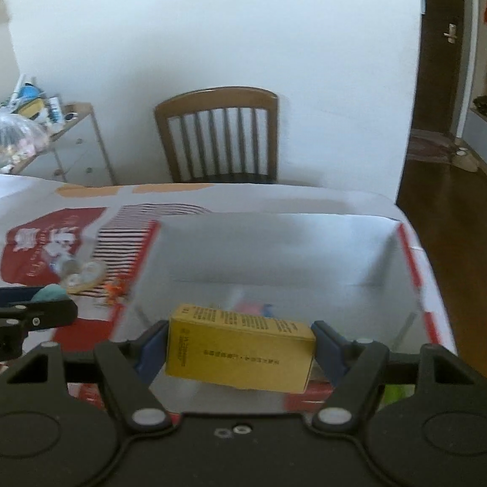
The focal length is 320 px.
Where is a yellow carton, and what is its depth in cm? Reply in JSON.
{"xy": [241, 351], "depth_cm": 12.5}
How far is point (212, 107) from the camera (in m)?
1.056
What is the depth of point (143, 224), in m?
0.500
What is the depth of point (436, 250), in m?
1.450
